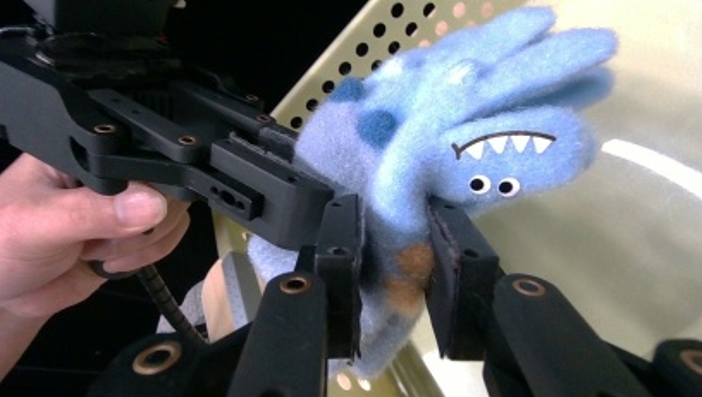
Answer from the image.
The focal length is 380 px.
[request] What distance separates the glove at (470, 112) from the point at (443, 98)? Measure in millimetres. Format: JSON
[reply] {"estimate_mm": 17}
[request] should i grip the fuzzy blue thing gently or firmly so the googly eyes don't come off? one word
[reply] gently
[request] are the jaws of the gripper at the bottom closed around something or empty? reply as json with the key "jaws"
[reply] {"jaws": "closed around something"}
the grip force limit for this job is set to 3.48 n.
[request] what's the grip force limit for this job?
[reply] the grip force limit is 3.48 n.
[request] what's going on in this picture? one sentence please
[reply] a black gripper is pinching a fuzzy blue glove with a monster face on it over a pale perforated basket, while a hand holds another black gripper on the left.
